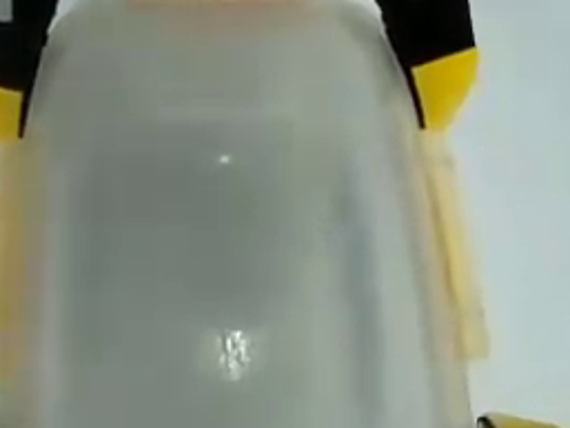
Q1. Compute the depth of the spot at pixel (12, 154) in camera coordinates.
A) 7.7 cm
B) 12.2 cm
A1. B

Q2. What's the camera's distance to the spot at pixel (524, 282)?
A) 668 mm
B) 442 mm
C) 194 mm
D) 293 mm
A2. C

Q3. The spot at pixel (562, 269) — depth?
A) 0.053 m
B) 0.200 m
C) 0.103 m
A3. B

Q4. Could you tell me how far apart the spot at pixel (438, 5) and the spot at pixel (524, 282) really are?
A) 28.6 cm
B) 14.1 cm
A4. B

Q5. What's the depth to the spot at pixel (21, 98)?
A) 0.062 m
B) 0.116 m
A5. B

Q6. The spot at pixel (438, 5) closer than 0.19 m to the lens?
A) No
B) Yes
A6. B

